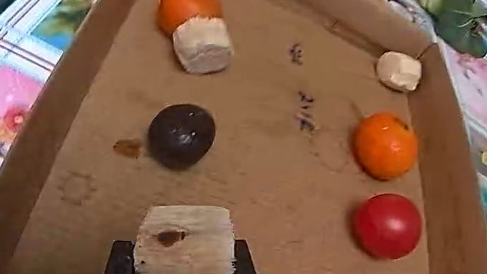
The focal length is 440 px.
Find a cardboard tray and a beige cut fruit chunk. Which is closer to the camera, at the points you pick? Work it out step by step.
Cardboard tray: at (454, 229), depth ≈ 19.9 cm
Beige cut fruit chunk: at (182, 258), depth ≈ 10.9 cm
Comparison: 10.9 < 19.9
Closer: beige cut fruit chunk
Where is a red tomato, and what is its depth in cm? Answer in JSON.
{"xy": [387, 226], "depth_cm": 17.4}
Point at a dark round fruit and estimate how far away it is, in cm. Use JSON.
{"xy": [182, 138], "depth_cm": 17.0}
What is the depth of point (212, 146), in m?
0.195
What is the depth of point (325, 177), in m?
0.207
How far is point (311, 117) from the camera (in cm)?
22.8
